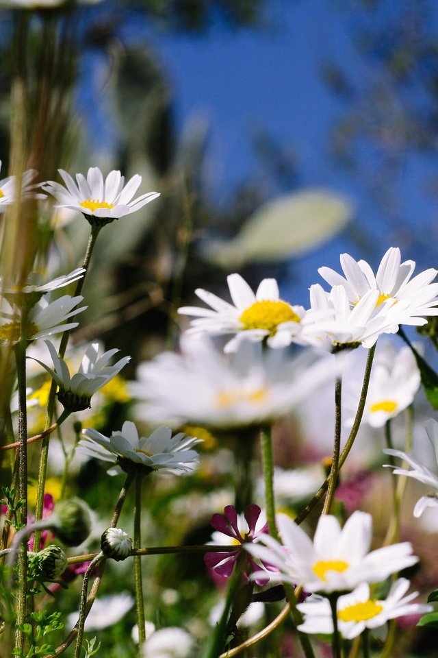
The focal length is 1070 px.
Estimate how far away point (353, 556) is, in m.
0.309
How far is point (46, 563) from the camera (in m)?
0.351
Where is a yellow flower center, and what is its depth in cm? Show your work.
Position in the image: (267, 315)
Endpoints: (239, 319), (295, 312)
Size in pixels = sqrt((295 - 239)**2 + (319 - 312)**2) = 56 px
Real size ~ 1.8 cm
Distance = focal length * real size / size in pixels = 1070 * 1.8 / 56 = 34.4 cm
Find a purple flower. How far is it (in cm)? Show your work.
Position in the image: (238, 537)
Endpoints: (222, 582), (248, 505)
Size in pixels = sqrt((248 - 222)**2 + (582 - 505)**2) = 81 px
Real size ~ 2.9 cm
Distance = focal length * real size / size in pixels = 1070 * 2.9 / 81 = 38.3 cm
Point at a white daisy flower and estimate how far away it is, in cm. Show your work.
Position in the image: (229, 385)
Endpoints: (133, 391), (334, 377)
Size in pixels = sqrt((334 - 133)**2 + (391 - 377)**2) = 201 px
Real size ~ 5.7 cm
Distance = focal length * real size / size in pixels = 1070 * 5.7 / 201 = 30.3 cm
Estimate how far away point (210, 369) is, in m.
0.304
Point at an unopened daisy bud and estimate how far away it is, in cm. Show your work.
Position in the image: (72, 521)
Endpoints: (70, 498), (74, 545)
Size in pixels = sqrt((74 - 70)**2 + (545 - 498)**2) = 47 px
Real size ~ 1.6 cm
Distance = focal length * real size / size in pixels = 1070 * 1.6 / 47 = 36.4 cm
